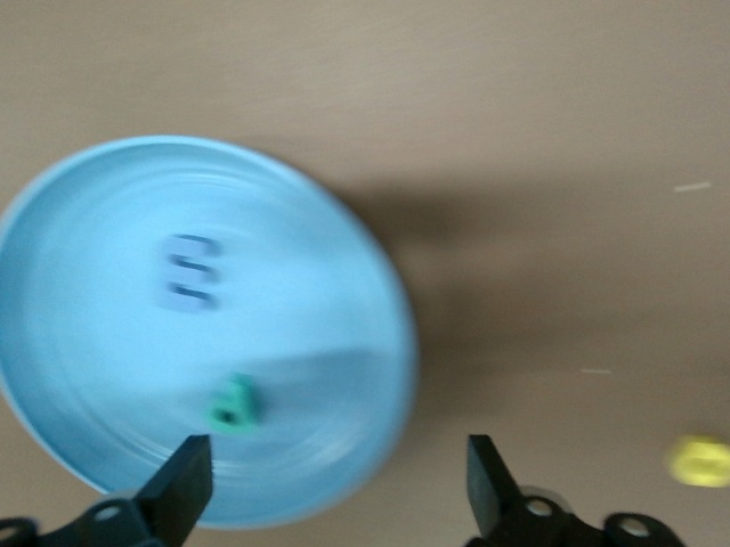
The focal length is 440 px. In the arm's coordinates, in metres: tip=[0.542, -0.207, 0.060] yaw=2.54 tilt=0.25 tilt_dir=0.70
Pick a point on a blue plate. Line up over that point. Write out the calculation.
Blue plate: pixel (194, 291)
Where the gripper would land: (354, 370)
Offset right in the image ≈ -0.077 m
Offset up in the image ≈ 0.039 m
Image right, in the arm's axes = (cos(yaw), sin(yaw)) = (cos(2.54), sin(2.54)) = (-0.824, 0.566)
Image up, in the arm's axes = (-sin(yaw), cos(yaw)) = (-0.566, -0.824)
Move = offset right · image right + offset up · image up = -0.077 · (-0.824, 0.566) + 0.039 · (-0.566, -0.824) = (0.041, -0.076) m
Goal = tip + move = (0.542, -0.207) + (0.041, -0.076) = (0.583, -0.283) m
Length of the move = √(0.041² + (-0.076)²) = 0.086 m
Lined up before moving (within 0.02 m)? 0.086 ≥ 0.02, so no
